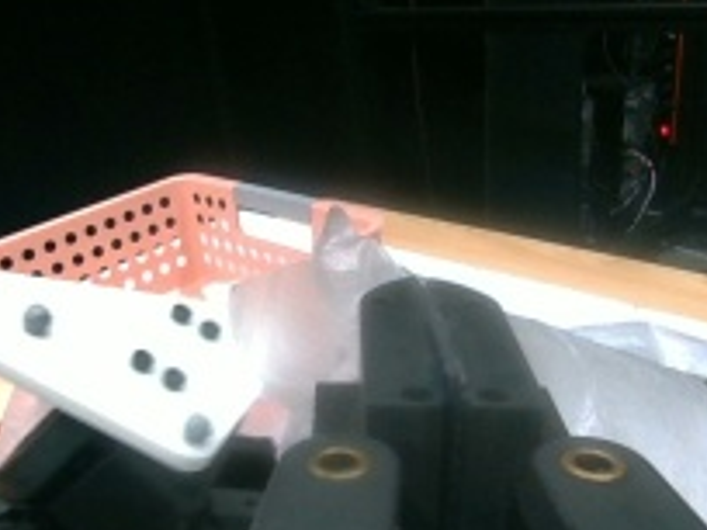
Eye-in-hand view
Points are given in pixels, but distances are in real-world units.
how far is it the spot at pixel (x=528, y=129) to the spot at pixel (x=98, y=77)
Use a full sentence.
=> Going straight from the spot at pixel (x=528, y=129) to the spot at pixel (x=98, y=77) covers 0.85 metres.
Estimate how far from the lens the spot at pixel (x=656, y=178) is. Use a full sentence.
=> The camera depth at the spot at pixel (x=656, y=178) is 1.91 metres.
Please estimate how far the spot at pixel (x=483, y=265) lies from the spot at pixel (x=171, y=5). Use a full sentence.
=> The estimated distance from the spot at pixel (x=171, y=5) to the spot at pixel (x=483, y=265) is 1.02 metres.
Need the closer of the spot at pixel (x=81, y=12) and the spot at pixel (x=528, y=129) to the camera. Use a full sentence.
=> Checking the spot at pixel (x=81, y=12) against the spot at pixel (x=528, y=129), the one with less depth is the spot at pixel (x=81, y=12).
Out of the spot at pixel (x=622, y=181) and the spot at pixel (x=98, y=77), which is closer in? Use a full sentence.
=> From the camera's viewpoint, the closer of the spot at pixel (x=622, y=181) and the spot at pixel (x=98, y=77) is the spot at pixel (x=98, y=77).
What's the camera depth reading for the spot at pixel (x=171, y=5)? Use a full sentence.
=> From the look of it, the spot at pixel (x=171, y=5) is 1.38 metres from the camera.
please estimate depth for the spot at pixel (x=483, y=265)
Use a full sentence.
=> Along the camera's viewing axis, the spot at pixel (x=483, y=265) is 0.57 metres out.
